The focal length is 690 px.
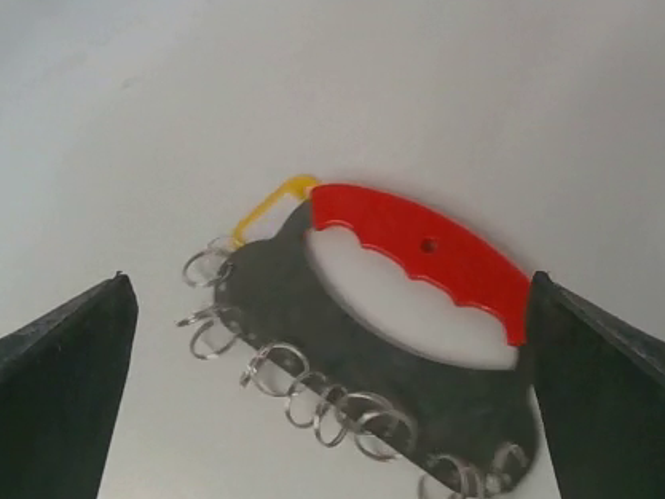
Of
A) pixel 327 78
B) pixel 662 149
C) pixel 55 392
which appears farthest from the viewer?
pixel 327 78

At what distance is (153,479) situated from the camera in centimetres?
29.3

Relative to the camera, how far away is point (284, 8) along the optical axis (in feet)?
1.152

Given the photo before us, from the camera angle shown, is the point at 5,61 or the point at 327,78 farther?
the point at 5,61

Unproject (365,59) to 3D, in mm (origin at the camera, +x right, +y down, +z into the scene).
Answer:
(16, -91, 327)

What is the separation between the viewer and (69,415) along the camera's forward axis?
0.113 m

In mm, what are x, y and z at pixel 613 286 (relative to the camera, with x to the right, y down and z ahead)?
(107, 14, 263)

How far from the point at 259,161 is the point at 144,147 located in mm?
66

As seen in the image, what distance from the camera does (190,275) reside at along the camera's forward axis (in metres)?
0.318

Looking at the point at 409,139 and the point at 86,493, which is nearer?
the point at 86,493

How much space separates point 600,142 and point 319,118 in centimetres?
12.5

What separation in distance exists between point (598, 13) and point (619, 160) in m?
0.072

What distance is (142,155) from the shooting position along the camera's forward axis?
0.347 metres

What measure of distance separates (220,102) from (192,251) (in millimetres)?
79

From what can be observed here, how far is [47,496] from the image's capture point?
106 mm

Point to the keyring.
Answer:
[418, 247]

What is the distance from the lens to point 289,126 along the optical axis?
0.328m

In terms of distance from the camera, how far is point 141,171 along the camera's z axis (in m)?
0.345
